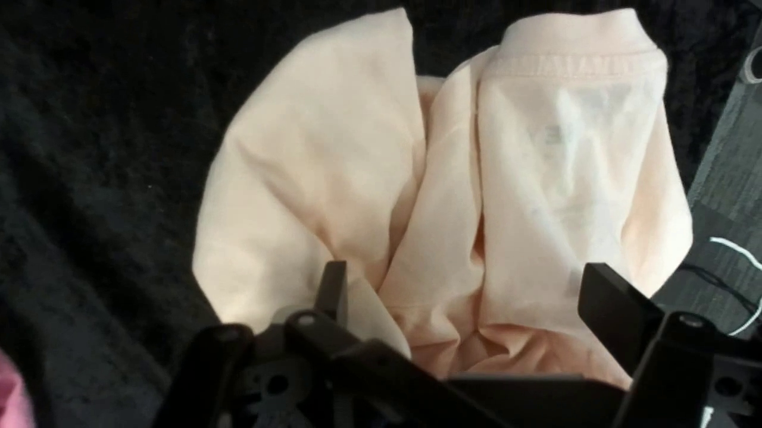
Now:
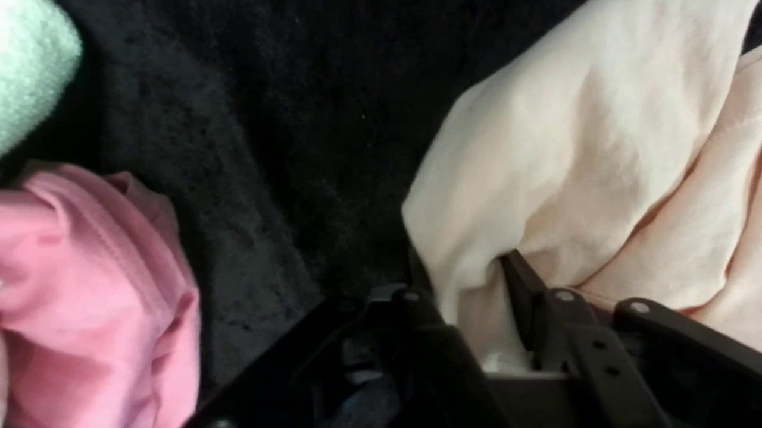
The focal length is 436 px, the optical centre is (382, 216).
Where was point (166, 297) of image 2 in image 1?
out of view
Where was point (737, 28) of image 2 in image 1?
[403, 62]
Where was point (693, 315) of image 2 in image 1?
[463, 300]
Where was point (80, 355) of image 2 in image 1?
out of view
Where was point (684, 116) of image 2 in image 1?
[392, 137]
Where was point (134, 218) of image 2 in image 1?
out of view
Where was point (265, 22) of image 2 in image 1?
[35, 123]
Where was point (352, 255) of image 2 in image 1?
[172, 311]
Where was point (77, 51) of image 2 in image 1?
out of view
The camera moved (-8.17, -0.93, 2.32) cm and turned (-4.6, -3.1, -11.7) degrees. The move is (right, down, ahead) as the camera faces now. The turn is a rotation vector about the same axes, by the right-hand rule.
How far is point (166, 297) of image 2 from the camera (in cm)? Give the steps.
In image 1: out of view, so can't triangulate
Estimated depth ≈ 15.9 cm
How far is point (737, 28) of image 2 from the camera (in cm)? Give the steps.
In image 1: (403, 62)
Lens distortion: small
Corrected for the turn = (403, 62) rotated by (4.6, 3.1, 11.7) degrees = (463, 31)
Shift in x = 463 - 737 = -274 px
Pixels from centre = 463 - 382 = 81 px
Depth = (focal length × move right - pixels from centre × move ahead) / shift = (436 × (-8.17) - 81 × 2.32) / (-274) = (-3562.12 - 187.92) / (-274) = -3750.04 / (-274) = 13.7 cm
